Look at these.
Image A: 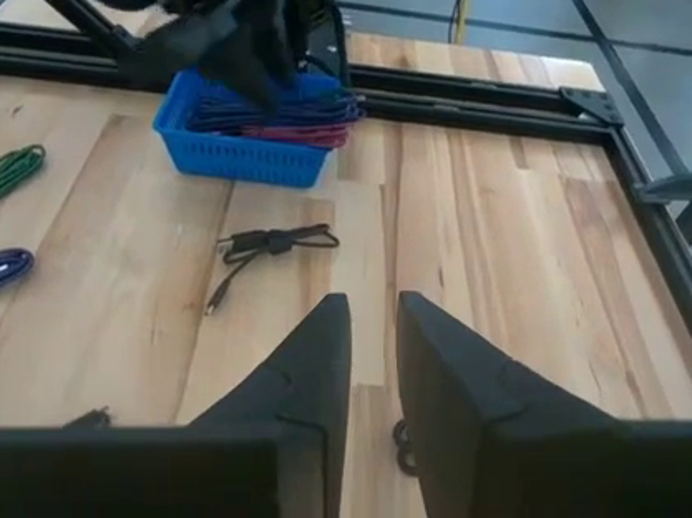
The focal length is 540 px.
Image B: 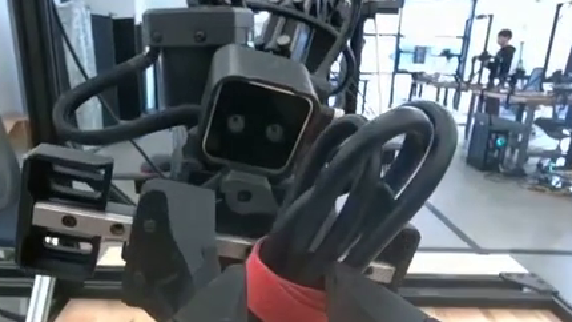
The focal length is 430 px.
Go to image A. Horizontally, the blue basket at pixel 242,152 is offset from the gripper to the left.
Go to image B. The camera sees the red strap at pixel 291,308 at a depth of 11.1 cm.
